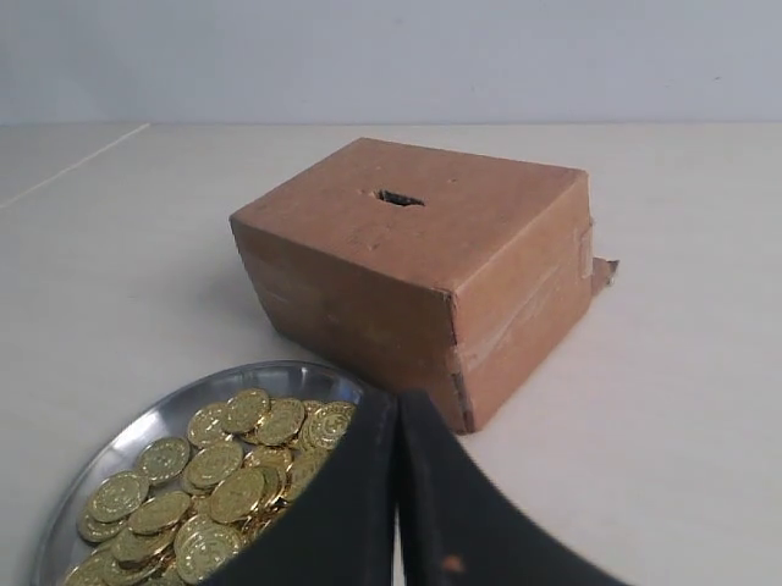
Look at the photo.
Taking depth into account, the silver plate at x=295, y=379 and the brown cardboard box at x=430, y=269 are 146 millimeters apart.
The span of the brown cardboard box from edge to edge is 211 millimeters.
